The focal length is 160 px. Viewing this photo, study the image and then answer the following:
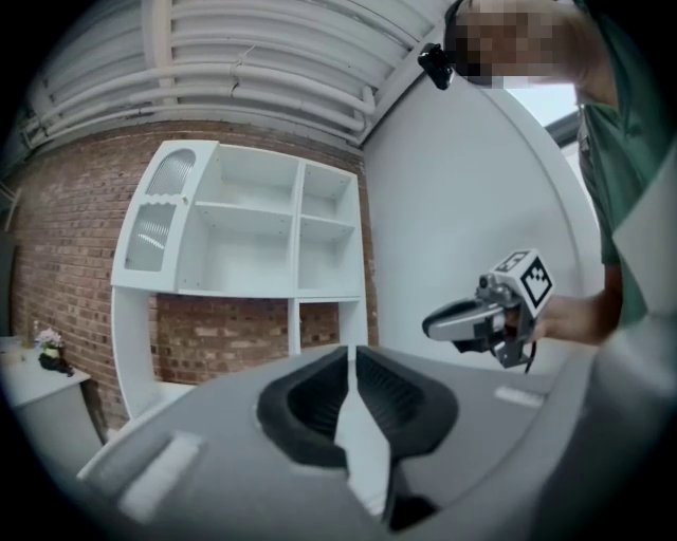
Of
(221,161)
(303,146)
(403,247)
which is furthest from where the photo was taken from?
(303,146)

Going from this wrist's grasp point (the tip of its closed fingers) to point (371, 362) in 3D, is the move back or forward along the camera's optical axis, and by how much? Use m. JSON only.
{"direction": "back", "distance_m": 0.020}

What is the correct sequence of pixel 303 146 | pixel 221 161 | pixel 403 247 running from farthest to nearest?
pixel 303 146
pixel 403 247
pixel 221 161

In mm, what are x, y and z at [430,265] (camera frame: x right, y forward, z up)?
(450, 777, 13)

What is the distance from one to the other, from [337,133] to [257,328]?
1.48m

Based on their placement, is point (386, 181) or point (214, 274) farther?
point (386, 181)

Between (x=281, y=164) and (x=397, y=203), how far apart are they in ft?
2.42

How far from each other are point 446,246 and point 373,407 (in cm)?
79.7

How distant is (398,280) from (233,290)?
914 millimetres

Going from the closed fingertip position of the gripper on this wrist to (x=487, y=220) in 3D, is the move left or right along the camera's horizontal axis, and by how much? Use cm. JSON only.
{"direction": "right", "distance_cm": 58.4}

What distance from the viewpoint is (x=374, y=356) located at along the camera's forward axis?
0.303 ft

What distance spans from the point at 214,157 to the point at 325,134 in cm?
106.9

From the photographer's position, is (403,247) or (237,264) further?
(403,247)

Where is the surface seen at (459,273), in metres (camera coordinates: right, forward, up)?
(0.523, 0.632, -0.023)

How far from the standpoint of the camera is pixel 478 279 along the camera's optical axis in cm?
55.2

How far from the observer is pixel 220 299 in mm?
677

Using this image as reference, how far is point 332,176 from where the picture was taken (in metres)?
0.78

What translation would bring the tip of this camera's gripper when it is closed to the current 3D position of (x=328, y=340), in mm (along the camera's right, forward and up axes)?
(-98, 777, -374)

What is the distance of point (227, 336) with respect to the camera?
658mm

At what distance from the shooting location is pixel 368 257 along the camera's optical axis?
116.6 centimetres

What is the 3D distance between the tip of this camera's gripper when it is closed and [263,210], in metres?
0.60

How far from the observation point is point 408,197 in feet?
2.96

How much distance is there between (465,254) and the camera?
608 millimetres

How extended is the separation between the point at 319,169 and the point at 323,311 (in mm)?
766

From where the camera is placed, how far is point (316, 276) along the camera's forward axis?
0.85 meters

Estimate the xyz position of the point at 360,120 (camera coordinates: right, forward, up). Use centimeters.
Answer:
(12.5, 96.6, 113.2)
